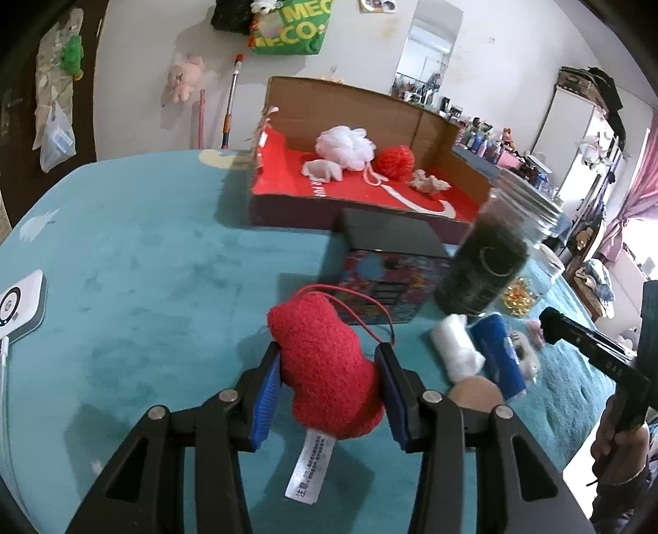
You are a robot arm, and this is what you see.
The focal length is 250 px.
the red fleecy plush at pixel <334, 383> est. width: 3.6 centimeters.
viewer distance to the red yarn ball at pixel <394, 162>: 37.7 centimeters.
